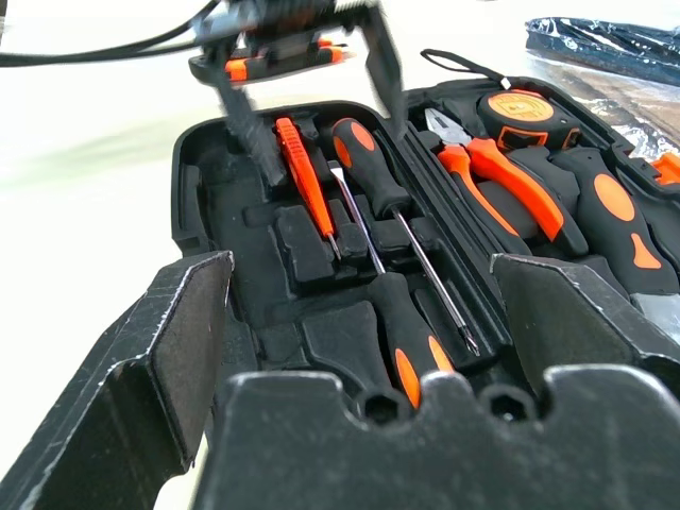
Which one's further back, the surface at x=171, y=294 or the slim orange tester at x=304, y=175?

slim orange tester at x=304, y=175

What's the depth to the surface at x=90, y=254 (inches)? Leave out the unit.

9.5

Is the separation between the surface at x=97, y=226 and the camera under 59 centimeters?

Yes

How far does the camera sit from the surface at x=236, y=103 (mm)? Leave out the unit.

236

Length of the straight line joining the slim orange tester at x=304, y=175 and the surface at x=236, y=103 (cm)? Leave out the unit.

5.5

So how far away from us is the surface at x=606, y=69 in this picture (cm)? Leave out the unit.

36.8

